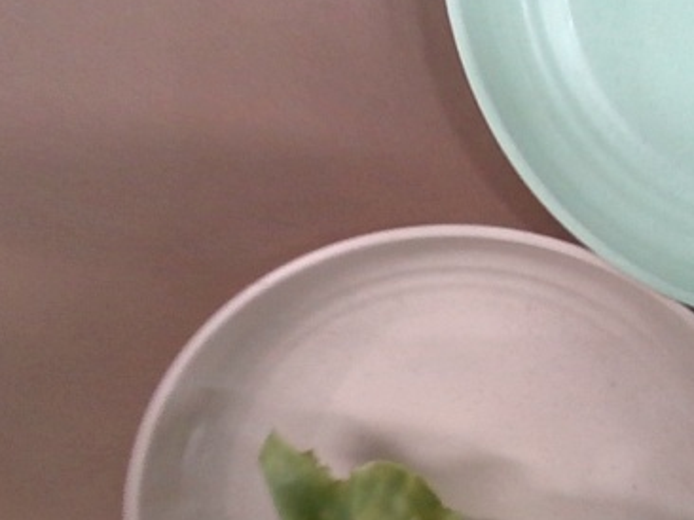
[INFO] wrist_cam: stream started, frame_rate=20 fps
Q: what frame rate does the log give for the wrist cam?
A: The log gives a frame rate of 20 fps.
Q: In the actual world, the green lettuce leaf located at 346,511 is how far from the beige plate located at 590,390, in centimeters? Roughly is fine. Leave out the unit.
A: 8
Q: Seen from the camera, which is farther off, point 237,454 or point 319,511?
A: point 237,454
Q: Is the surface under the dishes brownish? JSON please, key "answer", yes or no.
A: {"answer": "yes"}
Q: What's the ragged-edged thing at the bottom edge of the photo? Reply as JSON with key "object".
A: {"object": "lettuce leaf"}
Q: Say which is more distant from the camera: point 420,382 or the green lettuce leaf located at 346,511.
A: point 420,382
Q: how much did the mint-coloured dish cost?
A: The photo doesn't show what it cost, so I can't tell.
